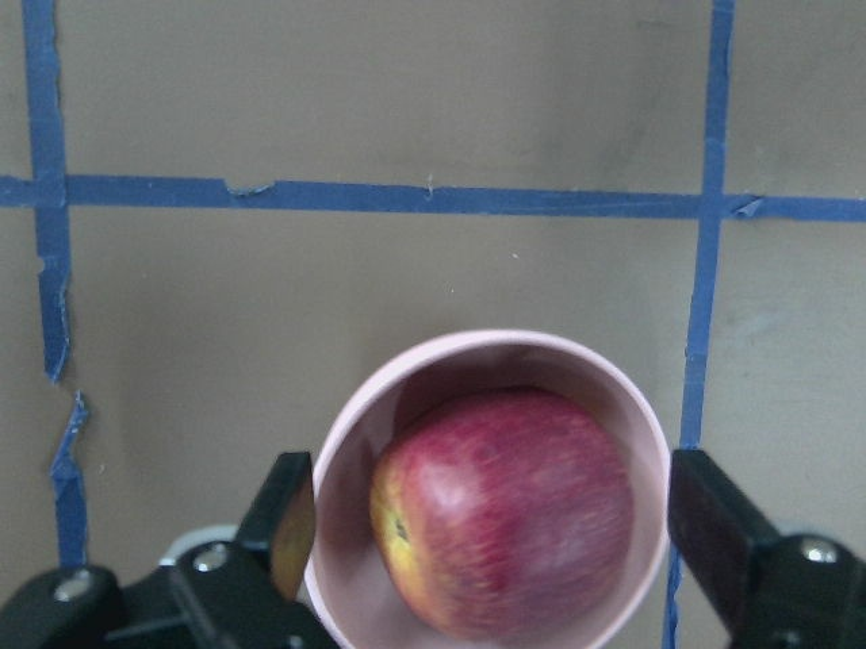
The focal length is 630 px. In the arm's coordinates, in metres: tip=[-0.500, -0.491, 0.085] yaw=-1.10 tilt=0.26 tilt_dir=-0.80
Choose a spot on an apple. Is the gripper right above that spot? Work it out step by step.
Apple: at (504, 506)
Spot straight below the gripper: (457, 435)
Error right in the picture ≈ 0.010 m
Error up in the picture ≈ -0.016 m
Picture right, in the arm's axes = (cos(yaw), sin(yaw)) = (cos(-1.10), sin(-1.10)) = (0.454, -0.891)
Picture up, in the arm's axes = (-sin(yaw), cos(yaw)) = (0.891, 0.454)
Move = error right × picture right + error up × picture up = 0.010 × (0.454, -0.891) + (-0.016) × (0.891, 0.454) = (-0.010, -0.016) m
Target = tip + move = (-0.500, -0.491) + (-0.010, -0.016) = (-0.510, -0.507) m
Length of the move = √((-0.010)² + (-0.016)²) = 0.019 m
Lined up (within 0.02 m)? 0.019 < 0.02, so yes
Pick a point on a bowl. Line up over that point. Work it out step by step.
Bowl: at (356, 601)
Spot straight below the gripper: (457, 435)
Error right in the picture ≈ -0.032 m
Error up in the picture ≈ -0.053 m
Picture right, in the arm's axes = (cos(yaw), sin(yaw)) = (cos(-1.10), sin(-1.10)) = (0.454, -0.891)
Picture up, in the arm's axes = (-sin(yaw), cos(yaw)) = (0.891, 0.454)
Move = error right × picture right + error up × picture up = -0.032 × (0.454, -0.891) + (-0.053) × (0.891, 0.454) = (-0.062, 0.004) m
Target = tip + move = (-0.500, -0.491) + (-0.062, 0.004) = (-0.562, -0.487) m
Length of the move = √((-0.062)² + 0.004²) = 0.062 m
Lined up already (within 0.02 m)? 0.062 ≥ 0.02, so no
